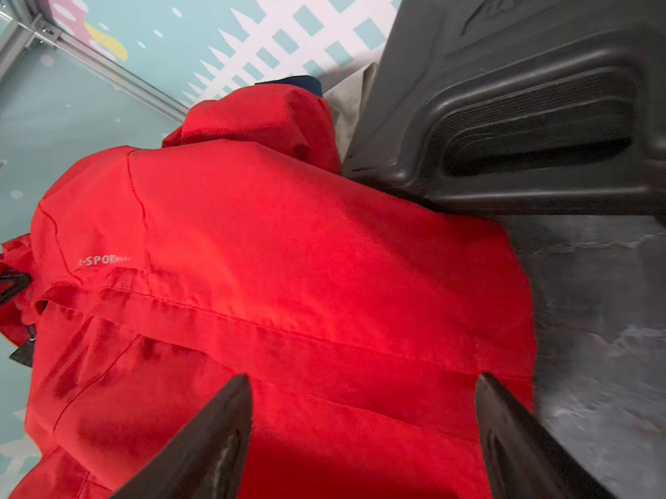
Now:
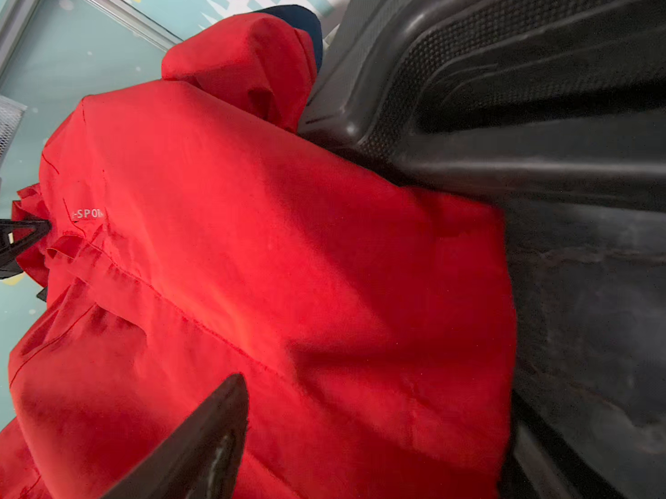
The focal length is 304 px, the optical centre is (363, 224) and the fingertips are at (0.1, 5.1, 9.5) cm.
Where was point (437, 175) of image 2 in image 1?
[467, 202]
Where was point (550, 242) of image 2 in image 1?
[539, 243]
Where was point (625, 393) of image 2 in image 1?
[599, 326]
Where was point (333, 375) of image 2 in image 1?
[414, 337]
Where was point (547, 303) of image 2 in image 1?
[543, 282]
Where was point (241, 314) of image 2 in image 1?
[337, 311]
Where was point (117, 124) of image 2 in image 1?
[182, 177]
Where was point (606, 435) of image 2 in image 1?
[591, 352]
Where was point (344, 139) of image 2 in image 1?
[394, 182]
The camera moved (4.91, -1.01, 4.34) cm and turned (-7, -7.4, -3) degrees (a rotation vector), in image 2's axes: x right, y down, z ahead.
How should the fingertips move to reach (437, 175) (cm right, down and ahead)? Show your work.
Same point in image 1: (467, 202)
Lens distortion: small
With the camera's turn undone = (467, 202) rotated by (7, 7.4, 3) degrees = (517, 169)
Disparity in x = 517 - 437 = 80 px
Pixels from centre = 517 - 363 = 154 px
Depth = (focal length * move right - pixels from centre * move ahead) / disparity = (304 * 4.91 - 154 * 4.34) / 80 = (1492.64 - 668.36) / 80 = 824.28 / 80 = 10.3 cm
Right of the camera = (x - centre x) * depth / focal length = (437 - 363) * 10.3 / 304 = 2.5 cm
Down from the camera = (y - centre y) * depth / focal length = (175 - 224) * 10.3 / 304 = -1.7 cm
From the fingertips = (right, down, depth) - fingertips = (2.5, -1.7, 10.3) - (0.1, 5.1, 9.5) = (2.4, -6.8, 0.8) cm
Is that point where the fingertips would close? no
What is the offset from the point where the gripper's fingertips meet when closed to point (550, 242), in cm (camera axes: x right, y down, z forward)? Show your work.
Same point in image 1: (539, 243)
Lens distortion: small
With the camera's turn undone = (539, 243) rotated by (7, 7.4, 3) degrees = (595, 217)
Disparity in x = 595 - 550 = 45 px
Pixels from centre = 595 - 363 = 232 px
Depth = (focal length * move right - pixels from centre * move ahead) / disparity = (304 * 4.91 - 232 * 4.34) / 45 = (1492.64 - 1006.88) / 45 = 485.76 / 45 = 10.8 cm
Right of the camera = (x - centre x) * depth / focal length = (550 - 363) * 10.8 / 304 = 6.6 cm
Down from the camera = (y - centre y) * depth / focal length = (242 - 224) * 10.8 / 304 = 0.6 cm
From the fingertips = (right, down, depth) - fingertips = (6.6, 0.6, 10.8) - (0.1, 5.1, 9.5) = (6.5, -4.5, 1.3) cm
Is that point where the fingertips would close? no
